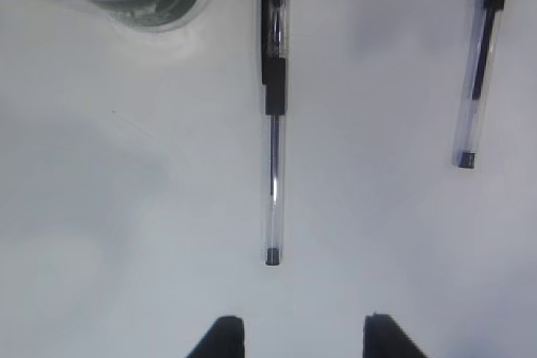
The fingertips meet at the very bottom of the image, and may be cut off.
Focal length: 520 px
> Would moving the gripper 40 centimetres in its pointing direction leave it still before the pen at (486, 51)?
No
> Need the left-right offset of the pen at (486, 51) wrt the fingertips. Round it.
About 10 centimetres to the right.
